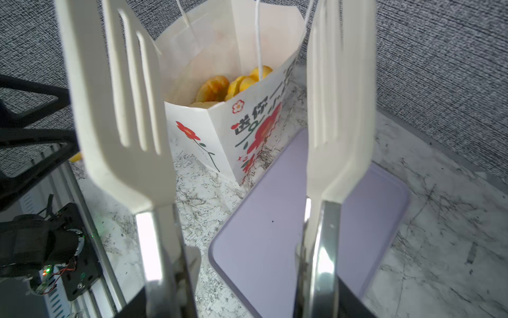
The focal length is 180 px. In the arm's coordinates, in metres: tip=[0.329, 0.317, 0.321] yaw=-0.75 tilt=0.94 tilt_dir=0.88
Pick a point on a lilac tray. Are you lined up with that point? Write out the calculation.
Lilac tray: pixel (251, 252)
Where the gripper would land if lowered vertically: (261, 253)
Gap right in the picture: about -0.020 m
Gap up in the picture: about 0.001 m
Picture right, in the arm's axes = (cos(yaw), sin(yaw)) = (cos(-0.75), sin(-0.75)) = (0.732, -0.682)
Picture up, in the arm's axes = (-sin(yaw), cos(yaw)) = (0.682, 0.732)
Move = gap right * picture right + gap up * picture up = -0.020 * (0.732, -0.682) + 0.001 * (0.682, 0.732) = (-0.014, 0.014) m
Target = tip + move = (0.329, 0.317) + (-0.014, 0.014) = (0.315, 0.331) m
Distance to move = sqrt((-0.014)^2 + 0.014^2) = 0.01980 m
Lined up (within 0.02 m)? 0.01980 < 0.02, so yes
